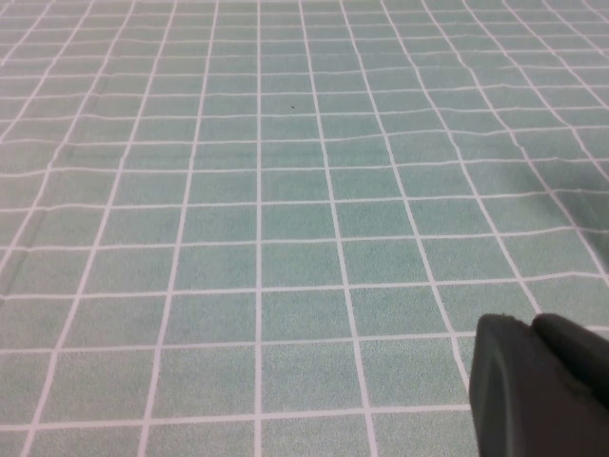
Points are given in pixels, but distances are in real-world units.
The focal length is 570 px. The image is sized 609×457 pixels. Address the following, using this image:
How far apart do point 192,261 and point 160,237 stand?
0.03 meters

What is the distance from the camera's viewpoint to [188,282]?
30.7 centimetres

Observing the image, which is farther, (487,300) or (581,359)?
(487,300)

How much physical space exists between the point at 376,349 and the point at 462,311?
0.05 metres

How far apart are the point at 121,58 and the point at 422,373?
1.369 feet

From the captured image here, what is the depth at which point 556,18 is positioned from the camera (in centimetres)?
59.4

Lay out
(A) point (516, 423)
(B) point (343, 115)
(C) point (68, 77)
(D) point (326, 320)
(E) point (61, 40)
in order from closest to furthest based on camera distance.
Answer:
(A) point (516, 423), (D) point (326, 320), (B) point (343, 115), (C) point (68, 77), (E) point (61, 40)

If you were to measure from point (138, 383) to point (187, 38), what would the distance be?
0.40 m

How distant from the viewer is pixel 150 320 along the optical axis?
0.29 metres

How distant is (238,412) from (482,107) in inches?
12.51

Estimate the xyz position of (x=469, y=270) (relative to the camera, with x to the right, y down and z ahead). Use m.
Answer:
(0.091, 0.019, 0.310)

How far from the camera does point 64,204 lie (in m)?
0.36

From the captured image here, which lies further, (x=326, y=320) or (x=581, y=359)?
(x=326, y=320)

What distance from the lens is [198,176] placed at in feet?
1.25

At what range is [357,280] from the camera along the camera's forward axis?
30.6cm

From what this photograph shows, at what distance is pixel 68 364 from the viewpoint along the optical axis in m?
0.27

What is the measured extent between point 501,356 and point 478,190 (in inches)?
11.27

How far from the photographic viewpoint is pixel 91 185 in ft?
1.24

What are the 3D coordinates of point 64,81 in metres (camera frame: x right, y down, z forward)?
(-0.203, -0.133, 0.498)

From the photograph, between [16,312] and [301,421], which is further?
[16,312]

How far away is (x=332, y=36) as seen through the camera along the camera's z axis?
1.851ft

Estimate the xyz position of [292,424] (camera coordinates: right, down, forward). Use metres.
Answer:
(-0.004, 0.079, 0.242)

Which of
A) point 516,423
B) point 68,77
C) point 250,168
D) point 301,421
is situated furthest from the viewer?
point 68,77
